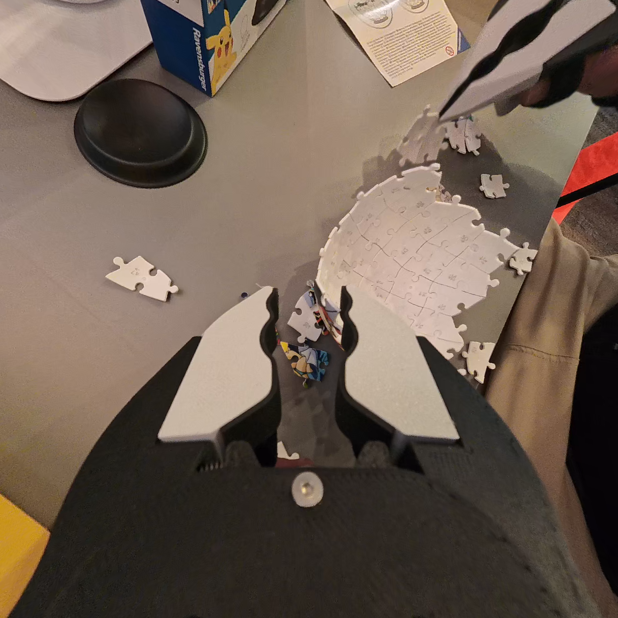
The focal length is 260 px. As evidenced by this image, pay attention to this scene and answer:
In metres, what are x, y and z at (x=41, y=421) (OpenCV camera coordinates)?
(-0.161, 0.068, 0.157)

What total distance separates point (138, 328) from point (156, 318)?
13mm

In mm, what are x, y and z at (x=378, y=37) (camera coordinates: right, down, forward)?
(76, -296, 283)

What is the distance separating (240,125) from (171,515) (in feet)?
0.881

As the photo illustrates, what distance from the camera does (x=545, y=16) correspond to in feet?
0.607

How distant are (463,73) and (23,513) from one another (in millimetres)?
411

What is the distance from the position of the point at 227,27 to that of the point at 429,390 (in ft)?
0.933

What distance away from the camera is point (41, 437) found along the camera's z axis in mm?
155

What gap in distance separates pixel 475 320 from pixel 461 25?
0.373 meters

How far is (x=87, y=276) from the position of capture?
17.7 centimetres

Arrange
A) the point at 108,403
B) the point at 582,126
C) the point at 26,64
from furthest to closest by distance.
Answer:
the point at 582,126 > the point at 26,64 > the point at 108,403

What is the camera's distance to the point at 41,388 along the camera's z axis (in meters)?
0.160

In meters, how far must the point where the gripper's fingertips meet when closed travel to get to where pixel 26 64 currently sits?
0.269

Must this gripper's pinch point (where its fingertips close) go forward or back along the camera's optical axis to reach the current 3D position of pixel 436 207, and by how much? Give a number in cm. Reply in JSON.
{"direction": "forward", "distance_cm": 3.5}

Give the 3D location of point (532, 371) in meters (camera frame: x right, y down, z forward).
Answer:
(0.231, 0.065, 0.269)

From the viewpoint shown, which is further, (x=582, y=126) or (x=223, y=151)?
(x=582, y=126)

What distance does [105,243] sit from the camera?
183 mm

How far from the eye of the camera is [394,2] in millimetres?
298

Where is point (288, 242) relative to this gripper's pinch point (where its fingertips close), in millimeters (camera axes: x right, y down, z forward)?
(-17, -45, 74)

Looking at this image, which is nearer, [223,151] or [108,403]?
[108,403]

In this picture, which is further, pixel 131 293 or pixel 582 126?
pixel 582 126

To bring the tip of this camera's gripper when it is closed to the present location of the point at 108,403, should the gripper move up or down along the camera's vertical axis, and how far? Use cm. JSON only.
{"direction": "down", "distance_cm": 7.1}

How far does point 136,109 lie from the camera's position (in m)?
0.192

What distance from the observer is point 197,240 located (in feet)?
0.652

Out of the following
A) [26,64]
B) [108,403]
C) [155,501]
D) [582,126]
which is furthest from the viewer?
[582,126]

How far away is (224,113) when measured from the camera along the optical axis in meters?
0.224

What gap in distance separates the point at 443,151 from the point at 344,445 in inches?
12.07
